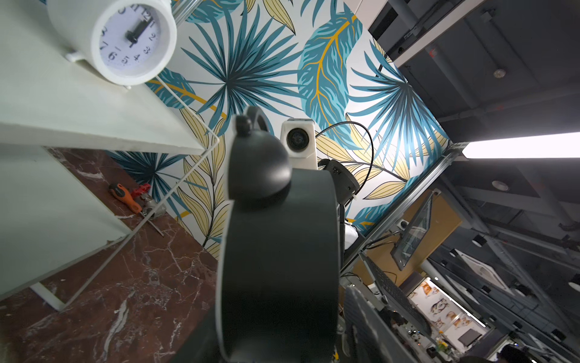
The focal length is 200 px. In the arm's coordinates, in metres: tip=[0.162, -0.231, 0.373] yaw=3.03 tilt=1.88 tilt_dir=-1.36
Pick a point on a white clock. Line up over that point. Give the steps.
White clock: pixel (121, 34)
Going straight down, the gripper lands: below the image
Gap right in the image ≈ -0.234 m
Gap up in the image ≈ 0.099 m
Image right, in the arm's axes = (cos(yaw), sin(yaw)) = (cos(3.03), sin(3.03)) = (-0.994, 0.111)
Image up, in the arm's axes = (-sin(yaw), cos(yaw)) = (-0.111, -0.994)
Move = gap right × image right + gap up × image up = -0.234 × (-0.994, 0.111) + 0.099 × (-0.111, -0.994) = (0.222, -0.124) m
Goal = tip + move = (0.162, -0.231) + (0.222, -0.124) = (0.384, -0.355) m
Distance to move = √(0.222² + (-0.124)²) = 0.254 m
Already lined up (within 0.02 m)? 0.254 ≥ 0.02, so no
